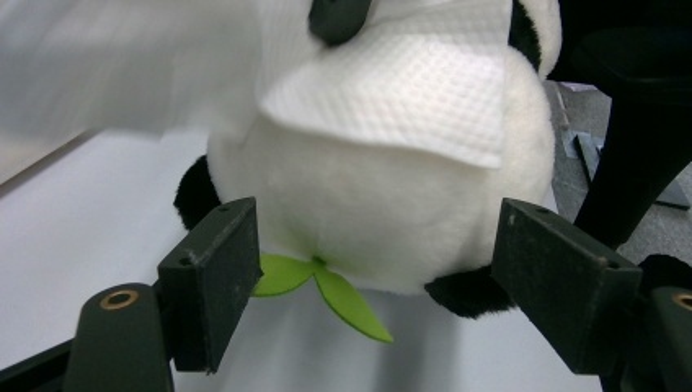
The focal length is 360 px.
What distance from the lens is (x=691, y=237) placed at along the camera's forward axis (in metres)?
1.061

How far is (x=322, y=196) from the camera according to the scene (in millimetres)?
106

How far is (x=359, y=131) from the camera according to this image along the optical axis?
9.7cm

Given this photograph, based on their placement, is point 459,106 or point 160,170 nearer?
point 459,106

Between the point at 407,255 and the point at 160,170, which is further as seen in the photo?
the point at 160,170

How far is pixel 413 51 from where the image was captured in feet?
0.350

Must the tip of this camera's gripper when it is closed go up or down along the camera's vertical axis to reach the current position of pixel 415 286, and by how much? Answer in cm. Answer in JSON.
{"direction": "down", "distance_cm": 2.3}

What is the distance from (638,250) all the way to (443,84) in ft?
4.096

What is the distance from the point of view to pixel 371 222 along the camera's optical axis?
0.107m

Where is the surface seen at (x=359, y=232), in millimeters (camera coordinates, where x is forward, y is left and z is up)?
(109, -4, -11)

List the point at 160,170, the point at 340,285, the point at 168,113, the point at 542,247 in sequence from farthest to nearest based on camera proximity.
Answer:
the point at 160,170, the point at 340,285, the point at 168,113, the point at 542,247

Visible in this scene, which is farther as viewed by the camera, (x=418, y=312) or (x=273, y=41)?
(x=418, y=312)

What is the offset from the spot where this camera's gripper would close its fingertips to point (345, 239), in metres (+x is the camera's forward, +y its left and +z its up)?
(-0.003, 0.010, -0.006)

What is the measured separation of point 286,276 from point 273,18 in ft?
0.248

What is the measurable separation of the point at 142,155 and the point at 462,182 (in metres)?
0.207

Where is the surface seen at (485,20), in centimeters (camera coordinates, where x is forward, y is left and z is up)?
(10.9, -4.3, 5.5)

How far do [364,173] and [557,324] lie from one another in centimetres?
5.8

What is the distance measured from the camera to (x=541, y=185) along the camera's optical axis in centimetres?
11.8

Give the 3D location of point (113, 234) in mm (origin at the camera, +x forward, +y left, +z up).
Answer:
(188, 124, -20)

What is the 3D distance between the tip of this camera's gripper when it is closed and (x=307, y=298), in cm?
7.5

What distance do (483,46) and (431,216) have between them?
5.5 centimetres

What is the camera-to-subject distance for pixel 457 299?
0.115m

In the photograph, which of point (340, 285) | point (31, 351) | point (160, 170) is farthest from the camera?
point (160, 170)

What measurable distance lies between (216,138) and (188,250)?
5.8cm

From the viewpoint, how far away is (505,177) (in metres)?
0.111

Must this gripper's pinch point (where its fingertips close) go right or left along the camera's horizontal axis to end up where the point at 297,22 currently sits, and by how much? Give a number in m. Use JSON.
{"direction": "left", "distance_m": 0.023}

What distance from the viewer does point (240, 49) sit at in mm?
93
